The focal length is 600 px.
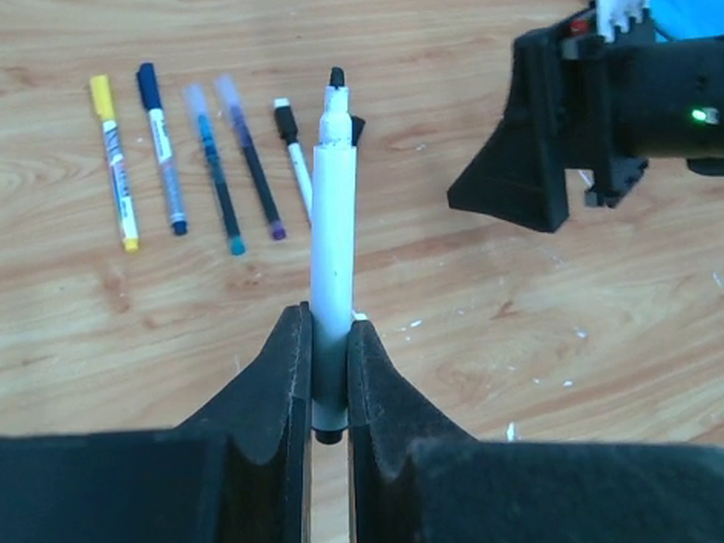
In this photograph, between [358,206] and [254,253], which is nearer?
[254,253]

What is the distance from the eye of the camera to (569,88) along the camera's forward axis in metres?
0.288

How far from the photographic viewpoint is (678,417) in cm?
47.7

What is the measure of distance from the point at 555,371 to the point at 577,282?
8.0 cm

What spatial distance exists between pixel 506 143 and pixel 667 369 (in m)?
0.281

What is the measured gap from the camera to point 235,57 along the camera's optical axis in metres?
0.479

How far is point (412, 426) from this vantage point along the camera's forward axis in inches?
3.19

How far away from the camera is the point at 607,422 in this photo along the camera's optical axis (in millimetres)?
458

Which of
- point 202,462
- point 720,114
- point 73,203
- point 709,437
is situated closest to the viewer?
point 202,462

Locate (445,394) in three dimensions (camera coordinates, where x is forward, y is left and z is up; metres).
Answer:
(0.430, -0.058, -0.086)

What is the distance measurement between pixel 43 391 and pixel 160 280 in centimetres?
9.8

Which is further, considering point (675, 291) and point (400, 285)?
point (675, 291)

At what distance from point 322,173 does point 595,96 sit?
0.209 metres

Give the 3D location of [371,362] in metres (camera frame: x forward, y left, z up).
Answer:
(0.108, -0.002, -0.016)

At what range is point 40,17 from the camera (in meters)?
0.442

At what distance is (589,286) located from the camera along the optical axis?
0.497m

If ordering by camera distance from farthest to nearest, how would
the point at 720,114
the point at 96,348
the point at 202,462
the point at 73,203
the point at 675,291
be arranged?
the point at 675,291 > the point at 73,203 > the point at 96,348 > the point at 720,114 > the point at 202,462

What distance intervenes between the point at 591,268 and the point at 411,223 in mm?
158

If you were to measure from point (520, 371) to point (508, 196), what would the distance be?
167mm

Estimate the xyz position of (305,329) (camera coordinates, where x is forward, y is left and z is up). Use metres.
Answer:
(0.127, 0.012, -0.012)

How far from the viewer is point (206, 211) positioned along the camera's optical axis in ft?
1.400

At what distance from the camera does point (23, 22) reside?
1.435 ft
